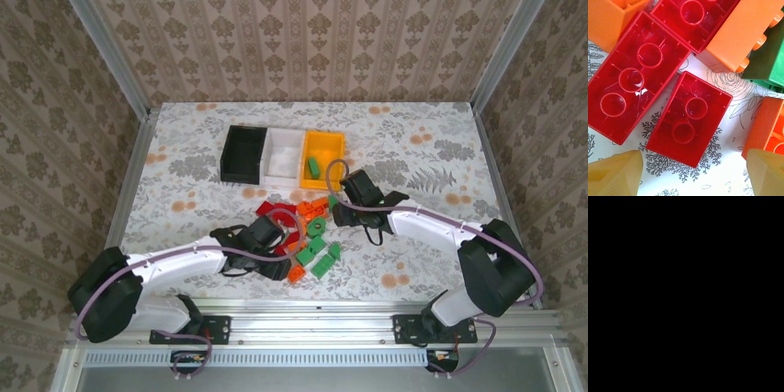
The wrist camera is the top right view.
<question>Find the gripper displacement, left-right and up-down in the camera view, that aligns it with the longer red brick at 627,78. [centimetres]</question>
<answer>left by 3.8, up by 4.3</answer>
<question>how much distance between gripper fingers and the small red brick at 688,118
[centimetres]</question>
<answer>2.3</answer>
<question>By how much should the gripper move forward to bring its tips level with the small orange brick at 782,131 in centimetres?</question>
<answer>1.4</answer>
